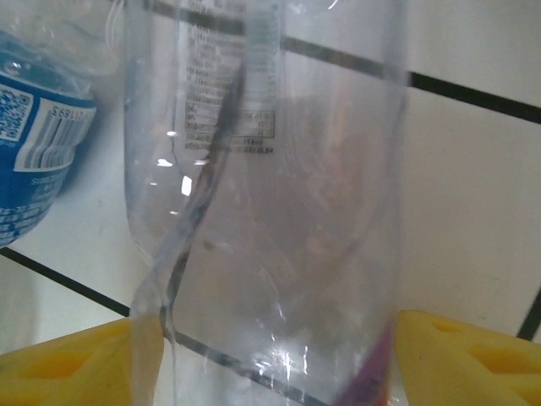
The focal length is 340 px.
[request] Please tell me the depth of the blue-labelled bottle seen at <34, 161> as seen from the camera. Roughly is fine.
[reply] Maybe 8 centimetres.
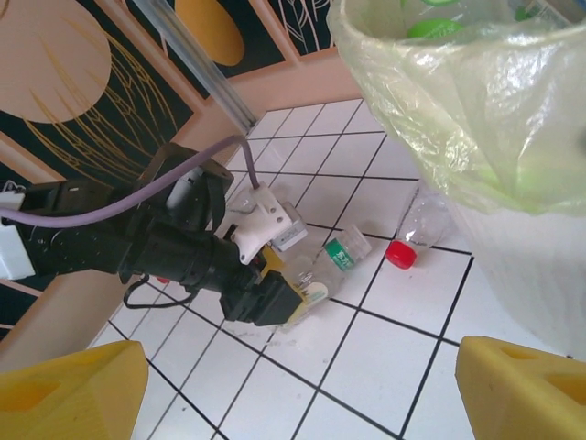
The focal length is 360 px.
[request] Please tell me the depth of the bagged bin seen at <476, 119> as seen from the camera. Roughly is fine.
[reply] Maybe 12 centimetres.
